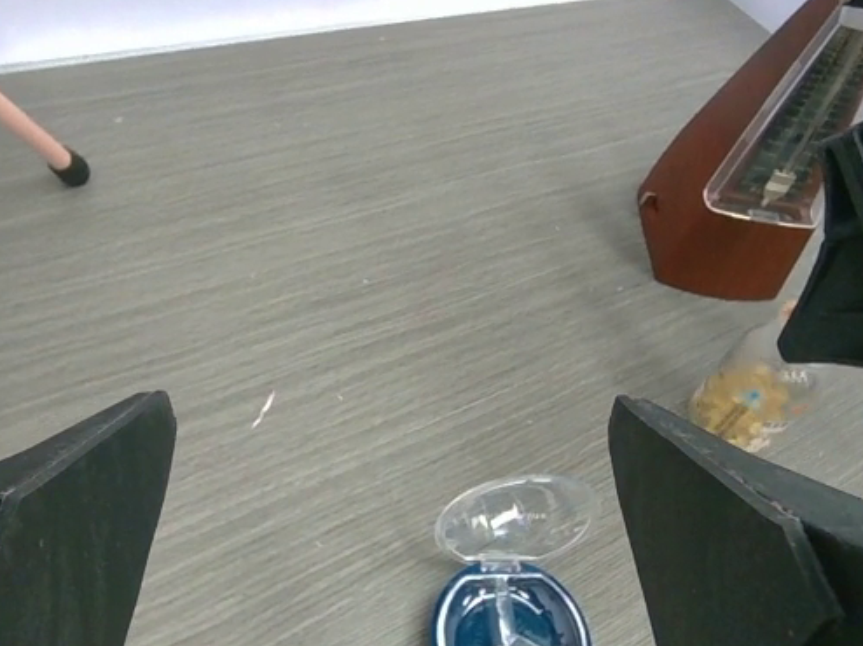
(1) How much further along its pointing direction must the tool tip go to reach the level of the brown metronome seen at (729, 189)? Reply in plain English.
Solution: In the gripper's forward direction, the gap from the tips to the brown metronome seen at (729, 189) measures 289 mm.
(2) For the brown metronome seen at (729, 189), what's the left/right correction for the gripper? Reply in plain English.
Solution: The left/right gap between the gripper fingers and the brown metronome seen at (729, 189) measures 212 mm right.
